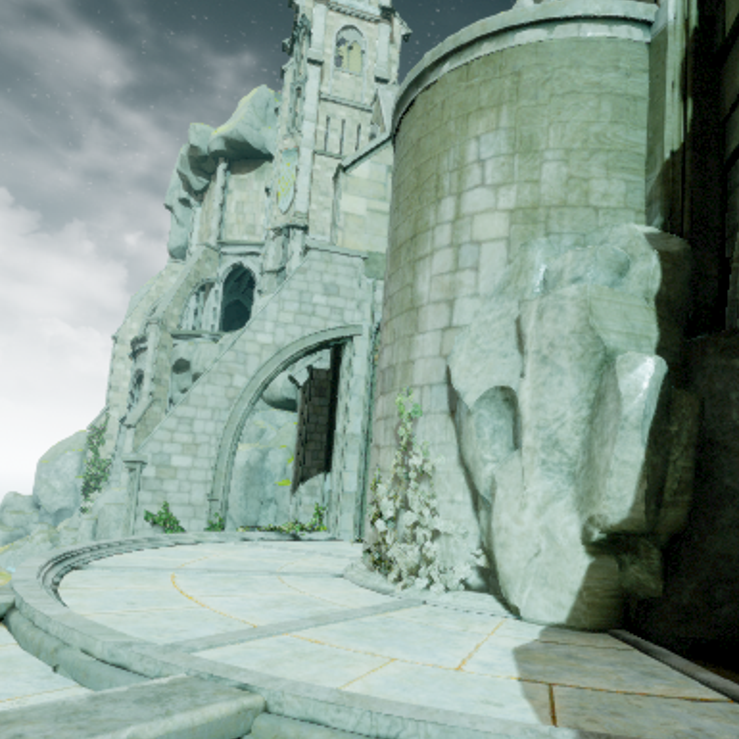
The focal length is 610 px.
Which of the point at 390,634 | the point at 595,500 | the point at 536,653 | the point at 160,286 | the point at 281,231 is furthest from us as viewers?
the point at 160,286

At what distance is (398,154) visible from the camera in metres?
10.5

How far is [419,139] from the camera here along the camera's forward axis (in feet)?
31.7

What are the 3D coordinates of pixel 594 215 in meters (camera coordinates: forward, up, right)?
(7.83, 1.92, 2.87)

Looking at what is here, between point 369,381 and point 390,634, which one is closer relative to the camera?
point 390,634

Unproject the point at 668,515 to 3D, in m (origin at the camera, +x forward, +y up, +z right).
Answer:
(6.00, -1.50, 3.09)

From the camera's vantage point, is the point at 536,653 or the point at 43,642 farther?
the point at 536,653

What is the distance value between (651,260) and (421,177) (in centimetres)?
380

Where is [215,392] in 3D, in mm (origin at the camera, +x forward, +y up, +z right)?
(15466, -626, -3733)

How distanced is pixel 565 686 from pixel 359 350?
1268cm

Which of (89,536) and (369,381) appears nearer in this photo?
(369,381)

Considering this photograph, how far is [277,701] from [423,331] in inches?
237

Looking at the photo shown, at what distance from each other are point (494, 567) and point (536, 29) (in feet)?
23.3

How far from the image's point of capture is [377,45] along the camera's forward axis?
40.8 m

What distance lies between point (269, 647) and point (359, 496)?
11130 mm

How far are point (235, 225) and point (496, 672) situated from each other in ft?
137

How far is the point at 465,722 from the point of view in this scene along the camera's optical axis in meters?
2.98

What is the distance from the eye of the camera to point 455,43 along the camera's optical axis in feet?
30.2

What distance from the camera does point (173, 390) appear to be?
38.4m

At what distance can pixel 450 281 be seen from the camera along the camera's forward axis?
8.49 m

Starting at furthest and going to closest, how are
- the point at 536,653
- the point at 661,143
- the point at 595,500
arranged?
the point at 661,143 → the point at 595,500 → the point at 536,653

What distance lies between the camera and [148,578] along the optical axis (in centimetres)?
796

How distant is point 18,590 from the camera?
576cm
